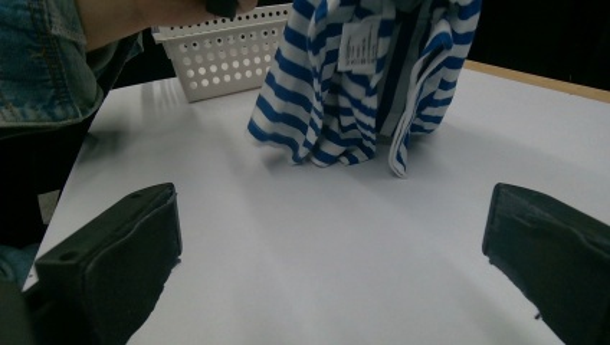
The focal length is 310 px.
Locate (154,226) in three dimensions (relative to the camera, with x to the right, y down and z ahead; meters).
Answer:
(-0.036, 0.013, 0.076)

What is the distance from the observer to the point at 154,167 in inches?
10.90

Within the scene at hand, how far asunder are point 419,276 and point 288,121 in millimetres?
142

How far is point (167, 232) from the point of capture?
0.266 ft

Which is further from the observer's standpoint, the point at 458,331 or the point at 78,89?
the point at 78,89

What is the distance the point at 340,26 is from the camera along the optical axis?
184 millimetres

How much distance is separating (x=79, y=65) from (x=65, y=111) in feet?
0.128

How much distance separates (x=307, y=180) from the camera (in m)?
0.239

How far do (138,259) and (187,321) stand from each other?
0.096 metres

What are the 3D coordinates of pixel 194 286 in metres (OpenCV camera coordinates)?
(-0.058, 0.061, 0.165)

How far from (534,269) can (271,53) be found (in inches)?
16.15

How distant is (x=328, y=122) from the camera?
9.68 inches

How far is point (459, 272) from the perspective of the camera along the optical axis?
158mm

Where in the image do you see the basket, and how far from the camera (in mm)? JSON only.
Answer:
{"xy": [230, 55], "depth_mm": 403}

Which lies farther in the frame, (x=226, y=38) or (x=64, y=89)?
(x=226, y=38)

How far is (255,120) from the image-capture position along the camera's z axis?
0.243 m

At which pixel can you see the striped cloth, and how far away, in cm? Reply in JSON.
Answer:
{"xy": [360, 86], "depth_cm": 20.8}

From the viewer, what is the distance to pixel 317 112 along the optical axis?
218 millimetres
